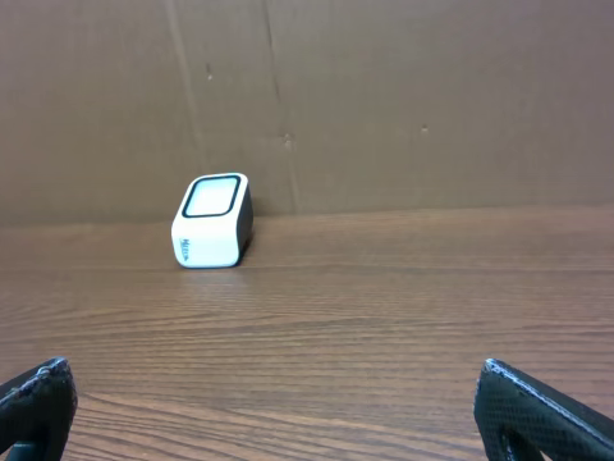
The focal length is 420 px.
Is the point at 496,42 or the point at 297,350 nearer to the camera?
the point at 297,350

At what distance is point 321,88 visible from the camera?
0.585m

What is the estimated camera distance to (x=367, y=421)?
306mm

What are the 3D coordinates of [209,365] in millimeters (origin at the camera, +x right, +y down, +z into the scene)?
(-90, 124, 376)

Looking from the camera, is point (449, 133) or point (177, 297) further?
point (449, 133)

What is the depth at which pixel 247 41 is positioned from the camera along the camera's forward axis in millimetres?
576

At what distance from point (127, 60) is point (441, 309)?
0.575 m

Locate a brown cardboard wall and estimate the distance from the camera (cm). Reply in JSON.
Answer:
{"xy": [379, 101], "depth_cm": 57.7}

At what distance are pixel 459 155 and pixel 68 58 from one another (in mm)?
627

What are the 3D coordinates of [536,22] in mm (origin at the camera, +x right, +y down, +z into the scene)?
(266, -242, 502)

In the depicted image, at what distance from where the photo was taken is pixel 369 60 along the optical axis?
0.556 meters

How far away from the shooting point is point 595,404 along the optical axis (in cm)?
30.2

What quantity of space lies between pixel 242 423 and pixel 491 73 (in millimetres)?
494

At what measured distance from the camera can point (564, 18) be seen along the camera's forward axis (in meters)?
0.496

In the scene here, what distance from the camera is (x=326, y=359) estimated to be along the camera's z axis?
36.8cm

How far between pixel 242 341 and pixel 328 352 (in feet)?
0.283

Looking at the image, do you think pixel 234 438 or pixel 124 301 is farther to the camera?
pixel 124 301

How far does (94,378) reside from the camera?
37.5 cm
